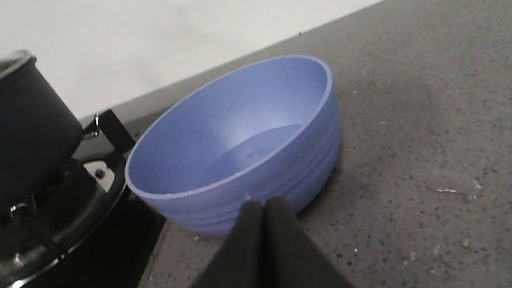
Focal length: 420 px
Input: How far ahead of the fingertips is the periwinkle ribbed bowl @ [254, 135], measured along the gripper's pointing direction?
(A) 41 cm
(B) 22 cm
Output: (B)
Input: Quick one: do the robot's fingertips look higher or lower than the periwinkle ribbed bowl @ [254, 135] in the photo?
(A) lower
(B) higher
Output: (A)
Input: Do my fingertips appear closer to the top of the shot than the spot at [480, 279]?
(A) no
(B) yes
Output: (B)
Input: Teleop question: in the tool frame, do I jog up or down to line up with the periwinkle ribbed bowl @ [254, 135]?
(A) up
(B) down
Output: (B)
